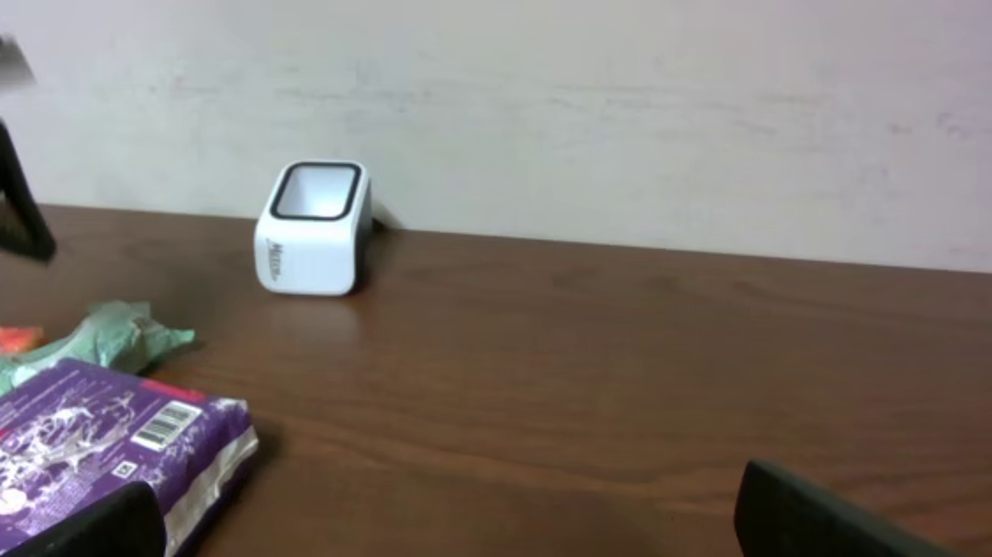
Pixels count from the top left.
- Tell me which way, left or right, the TCP should go for the purple packet at pixel (94, 430).
- Left
- Compute the lateral displacement of the barcode at pixel (171, 420) from the center of the fingertips.
- 0.129m left
